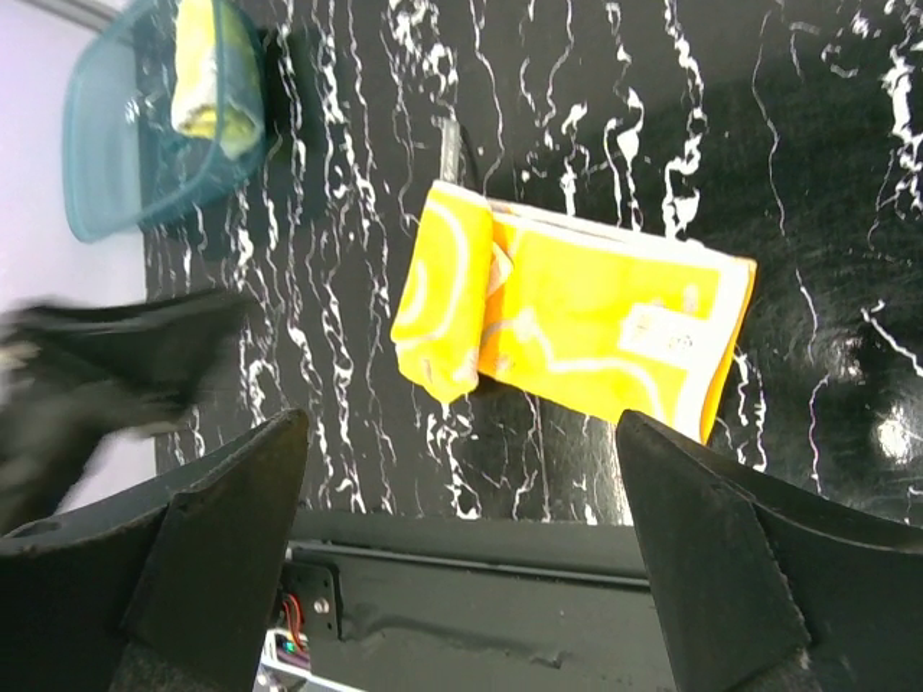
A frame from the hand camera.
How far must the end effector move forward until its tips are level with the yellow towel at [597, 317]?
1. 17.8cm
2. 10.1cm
1
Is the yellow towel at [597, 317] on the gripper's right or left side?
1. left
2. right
2
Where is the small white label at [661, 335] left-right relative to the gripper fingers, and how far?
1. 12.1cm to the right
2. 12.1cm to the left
1
